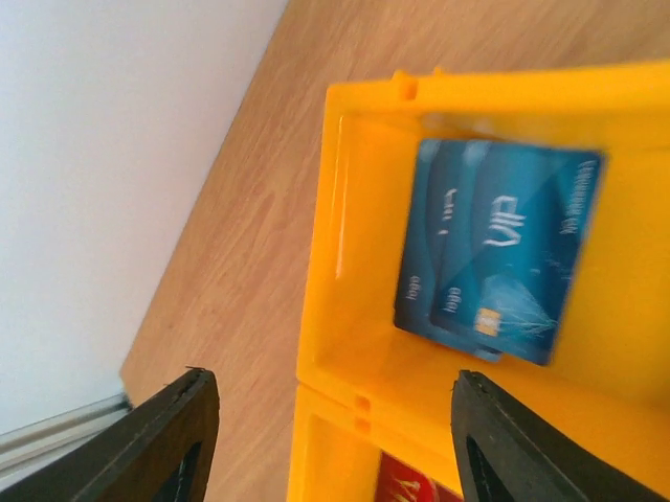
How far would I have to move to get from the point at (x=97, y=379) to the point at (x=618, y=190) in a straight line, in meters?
0.481 meters
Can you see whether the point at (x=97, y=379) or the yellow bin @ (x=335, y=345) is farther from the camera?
the point at (x=97, y=379)
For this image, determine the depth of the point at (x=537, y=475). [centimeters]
6.3 centimeters
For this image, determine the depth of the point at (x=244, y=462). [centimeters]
32.3 centimeters
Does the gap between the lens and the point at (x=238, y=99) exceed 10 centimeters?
yes
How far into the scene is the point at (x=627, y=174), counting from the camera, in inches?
6.0 inches
